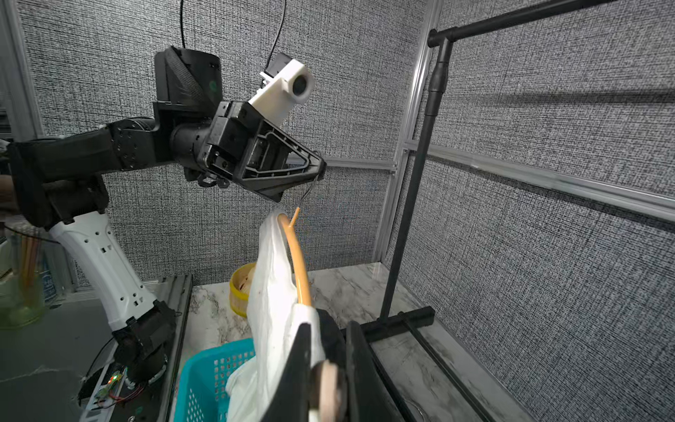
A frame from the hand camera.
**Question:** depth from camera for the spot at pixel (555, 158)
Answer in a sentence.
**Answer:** The depth of the spot at pixel (555, 158) is 502 millimeters.

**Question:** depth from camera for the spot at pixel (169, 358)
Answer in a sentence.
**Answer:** The depth of the spot at pixel (169, 358) is 520 millimeters.

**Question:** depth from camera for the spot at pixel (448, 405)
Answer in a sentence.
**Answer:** The depth of the spot at pixel (448, 405) is 523 millimeters.

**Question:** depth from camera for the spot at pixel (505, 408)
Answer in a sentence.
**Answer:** The depth of the spot at pixel (505, 408) is 533 millimeters.

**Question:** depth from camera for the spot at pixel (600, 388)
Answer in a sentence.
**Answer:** The depth of the spot at pixel (600, 388) is 433 millimeters.

